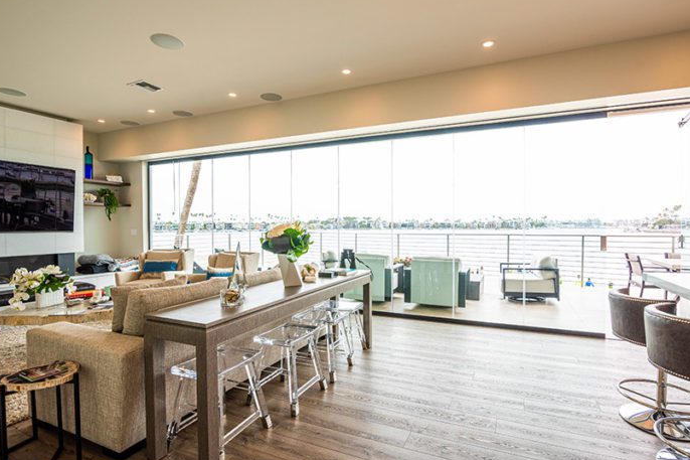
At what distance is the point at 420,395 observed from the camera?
2798 millimetres

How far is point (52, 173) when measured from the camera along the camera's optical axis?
5.87 metres

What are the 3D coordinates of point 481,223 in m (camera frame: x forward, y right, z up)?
(4.98, 1.99, 0.09)

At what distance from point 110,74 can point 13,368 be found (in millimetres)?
3434

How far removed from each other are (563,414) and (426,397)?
978mm

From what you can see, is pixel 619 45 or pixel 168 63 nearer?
pixel 619 45

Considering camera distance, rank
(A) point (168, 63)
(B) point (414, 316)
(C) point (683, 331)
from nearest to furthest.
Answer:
1. (C) point (683, 331)
2. (A) point (168, 63)
3. (B) point (414, 316)

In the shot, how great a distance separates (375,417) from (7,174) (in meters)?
6.38

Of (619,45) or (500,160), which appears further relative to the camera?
(500,160)

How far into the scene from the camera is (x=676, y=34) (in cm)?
328

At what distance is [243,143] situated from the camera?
230 inches

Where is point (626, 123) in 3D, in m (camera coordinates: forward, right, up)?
(4.08, 3.40, 1.29)

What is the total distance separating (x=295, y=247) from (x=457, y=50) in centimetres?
276

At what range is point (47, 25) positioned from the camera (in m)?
3.31

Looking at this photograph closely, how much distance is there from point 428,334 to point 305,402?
2.13m

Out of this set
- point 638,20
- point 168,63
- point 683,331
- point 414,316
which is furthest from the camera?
point 414,316

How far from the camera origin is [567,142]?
172 inches

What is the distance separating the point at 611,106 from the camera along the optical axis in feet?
12.8

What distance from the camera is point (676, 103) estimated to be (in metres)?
3.75

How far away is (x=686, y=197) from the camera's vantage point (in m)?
3.88

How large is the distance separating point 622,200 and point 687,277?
2.01 meters

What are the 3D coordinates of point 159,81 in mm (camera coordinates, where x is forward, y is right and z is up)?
(4633, -2432, 1957)
